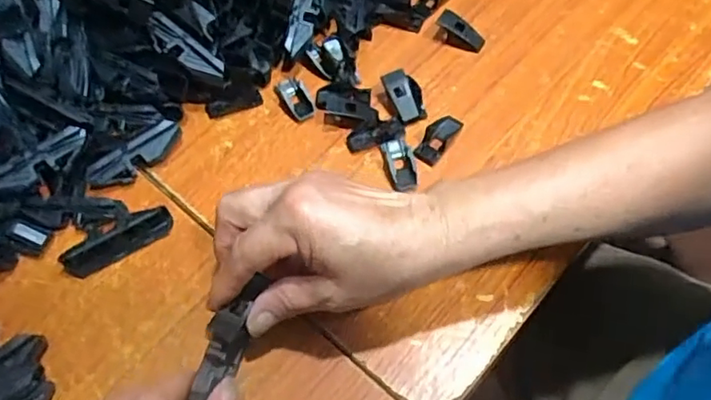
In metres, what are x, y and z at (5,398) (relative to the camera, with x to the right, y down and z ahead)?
(-0.198, 0.112, 0.337)

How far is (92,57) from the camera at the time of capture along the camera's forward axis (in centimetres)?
44.9

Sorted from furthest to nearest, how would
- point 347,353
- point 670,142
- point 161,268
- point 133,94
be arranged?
1. point 133,94
2. point 161,268
3. point 347,353
4. point 670,142

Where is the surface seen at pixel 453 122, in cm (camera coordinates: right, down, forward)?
(7.2, -5.7, 43.9)

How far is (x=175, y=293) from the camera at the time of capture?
38.8cm

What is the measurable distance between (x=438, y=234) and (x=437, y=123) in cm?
15.0

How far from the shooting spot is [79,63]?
43.9 centimetres

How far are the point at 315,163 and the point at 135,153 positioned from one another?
0.423 feet

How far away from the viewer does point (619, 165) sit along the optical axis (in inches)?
12.15

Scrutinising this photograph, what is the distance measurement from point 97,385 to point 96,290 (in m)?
0.062

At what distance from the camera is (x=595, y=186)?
0.307 m

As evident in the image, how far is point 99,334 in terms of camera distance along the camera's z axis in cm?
38.1

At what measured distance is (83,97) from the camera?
0.436 meters

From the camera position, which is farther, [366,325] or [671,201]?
[366,325]

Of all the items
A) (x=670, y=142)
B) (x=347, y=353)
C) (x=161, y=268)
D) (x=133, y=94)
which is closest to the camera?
(x=670, y=142)

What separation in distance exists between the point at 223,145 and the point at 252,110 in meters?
0.037

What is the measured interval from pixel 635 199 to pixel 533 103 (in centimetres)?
15.6

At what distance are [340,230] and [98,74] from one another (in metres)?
0.262

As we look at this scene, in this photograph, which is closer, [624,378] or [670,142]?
[670,142]

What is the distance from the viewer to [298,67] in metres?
0.477

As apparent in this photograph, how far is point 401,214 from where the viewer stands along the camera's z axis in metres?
0.315

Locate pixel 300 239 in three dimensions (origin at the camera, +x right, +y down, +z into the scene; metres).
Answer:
(-0.028, 0.020, 0.304)

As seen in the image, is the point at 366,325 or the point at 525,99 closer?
the point at 366,325
